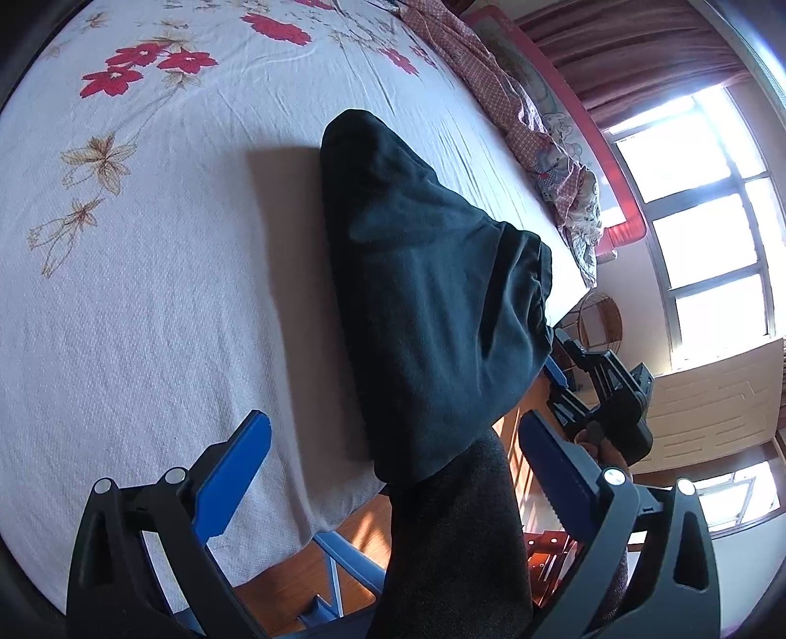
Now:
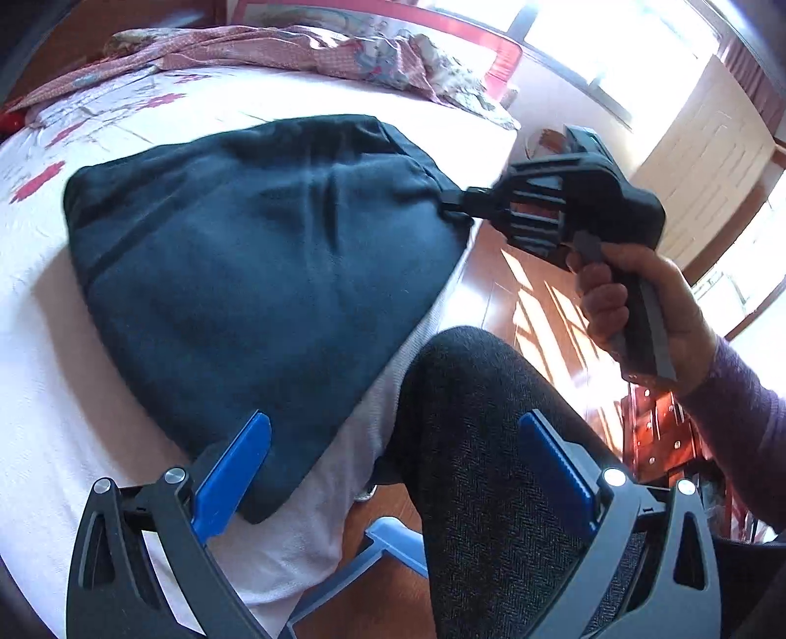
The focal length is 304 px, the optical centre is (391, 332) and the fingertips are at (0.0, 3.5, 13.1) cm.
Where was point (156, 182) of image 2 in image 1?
[420, 204]
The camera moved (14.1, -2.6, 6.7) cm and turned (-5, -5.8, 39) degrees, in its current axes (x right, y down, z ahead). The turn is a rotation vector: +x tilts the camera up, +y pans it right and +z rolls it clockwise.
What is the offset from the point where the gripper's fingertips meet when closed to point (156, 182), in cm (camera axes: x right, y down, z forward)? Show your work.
In image 1: (420, 204)
Lens distortion: too large to triangulate
Estimated depth ≈ 17.0 cm
Right of the camera ≈ -19.4 cm
Down from the camera ≈ -12.3 cm
From the fingertips = (right, down, depth) - fingertips = (-19.4, -12.3, 17.0) - (0.0, 3.5, 13.1) = (-19.4, -15.8, 3.9) cm
Would closing now pinch that exact spot? no
